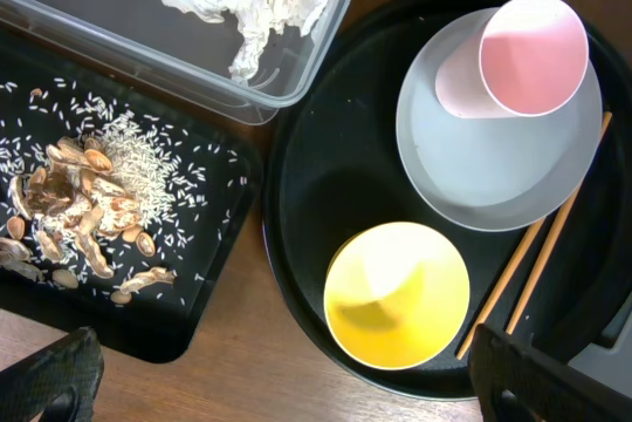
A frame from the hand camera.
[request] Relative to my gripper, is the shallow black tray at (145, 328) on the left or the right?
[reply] left
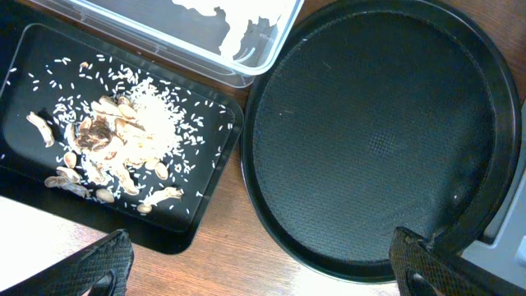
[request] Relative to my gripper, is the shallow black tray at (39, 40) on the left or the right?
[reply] left
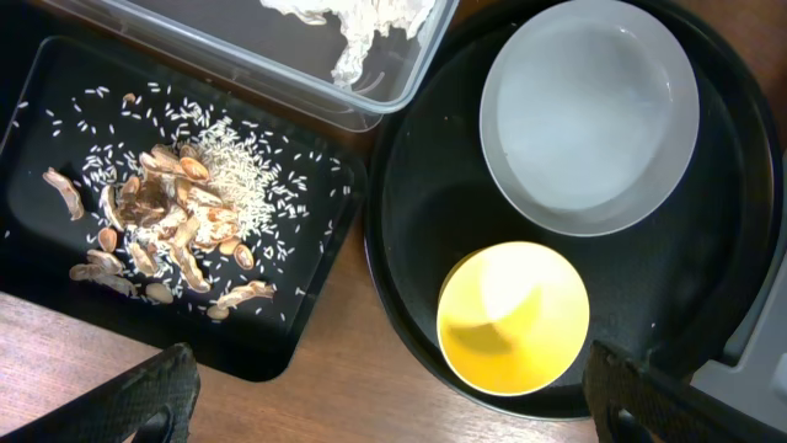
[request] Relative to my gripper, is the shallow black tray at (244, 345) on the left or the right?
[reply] left
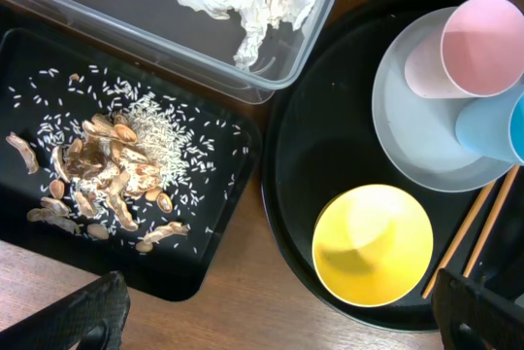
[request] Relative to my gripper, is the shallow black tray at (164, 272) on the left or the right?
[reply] left
